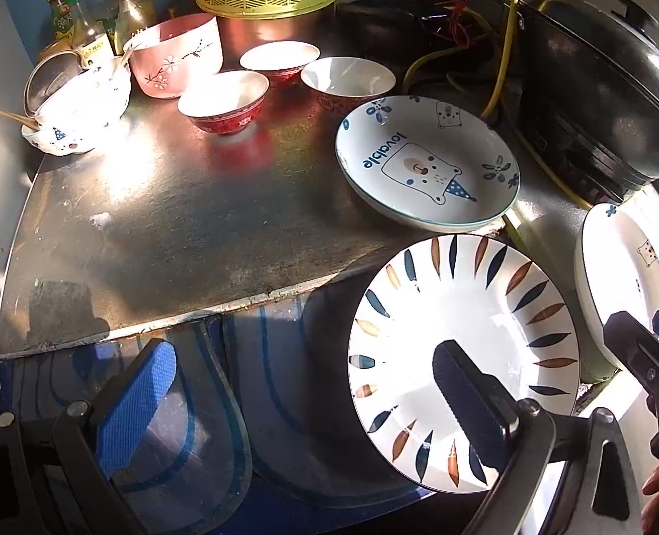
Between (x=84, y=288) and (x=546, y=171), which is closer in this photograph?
(x=84, y=288)

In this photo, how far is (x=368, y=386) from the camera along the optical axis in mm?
195

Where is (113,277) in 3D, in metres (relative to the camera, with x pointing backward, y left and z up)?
(-0.240, 0.202, -0.012)

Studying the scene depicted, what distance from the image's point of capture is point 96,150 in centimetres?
33.3

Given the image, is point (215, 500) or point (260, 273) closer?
point (215, 500)

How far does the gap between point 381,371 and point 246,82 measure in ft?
1.177

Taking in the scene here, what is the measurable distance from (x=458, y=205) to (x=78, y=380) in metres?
0.386

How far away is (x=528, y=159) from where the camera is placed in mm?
304

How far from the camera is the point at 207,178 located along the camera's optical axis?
0.297m

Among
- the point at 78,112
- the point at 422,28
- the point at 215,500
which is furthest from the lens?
the point at 422,28

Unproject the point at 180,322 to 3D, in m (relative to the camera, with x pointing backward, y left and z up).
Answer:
(-0.228, 0.120, -0.046)

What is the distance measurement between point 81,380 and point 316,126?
36.8 centimetres

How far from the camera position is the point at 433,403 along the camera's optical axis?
200 mm

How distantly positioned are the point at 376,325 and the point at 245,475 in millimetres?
144

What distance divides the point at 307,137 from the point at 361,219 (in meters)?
0.129

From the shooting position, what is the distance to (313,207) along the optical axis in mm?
280

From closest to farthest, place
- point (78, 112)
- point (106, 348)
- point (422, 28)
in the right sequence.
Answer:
point (106, 348), point (78, 112), point (422, 28)

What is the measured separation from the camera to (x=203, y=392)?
7.96 inches

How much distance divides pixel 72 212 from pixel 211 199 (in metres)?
0.197

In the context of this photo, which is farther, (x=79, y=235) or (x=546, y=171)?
(x=546, y=171)

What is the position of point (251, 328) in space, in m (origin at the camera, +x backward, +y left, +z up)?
(-0.229, 0.059, -0.047)

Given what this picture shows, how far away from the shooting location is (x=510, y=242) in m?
0.273

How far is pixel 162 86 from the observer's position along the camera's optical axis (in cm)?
34.3
